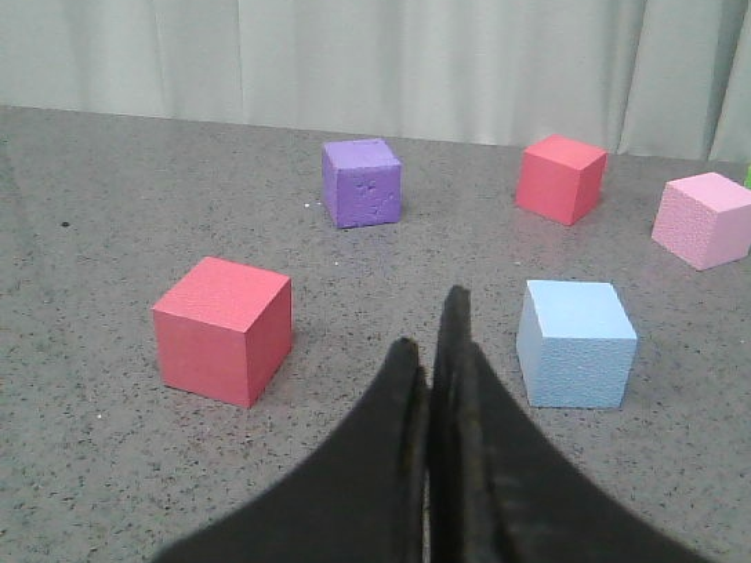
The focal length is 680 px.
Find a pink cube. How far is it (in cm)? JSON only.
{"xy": [222, 324], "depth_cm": 39.2}
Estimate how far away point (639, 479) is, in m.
0.398
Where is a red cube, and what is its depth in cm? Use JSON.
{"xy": [562, 170], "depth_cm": 62.9}
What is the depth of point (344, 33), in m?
0.748
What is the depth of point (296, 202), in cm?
65.0
